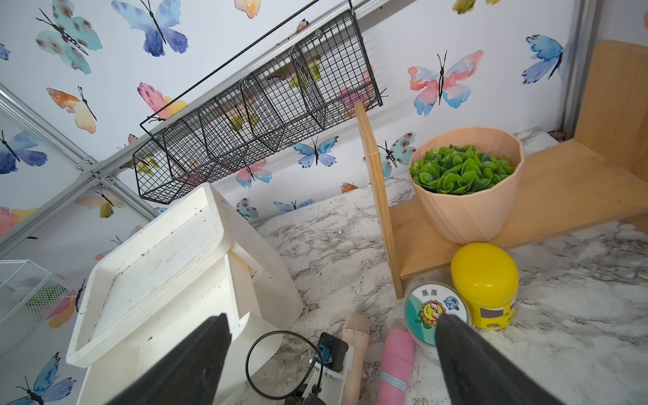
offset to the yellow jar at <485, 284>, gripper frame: Right 19 cm, down 12 cm and forward 14 cm.
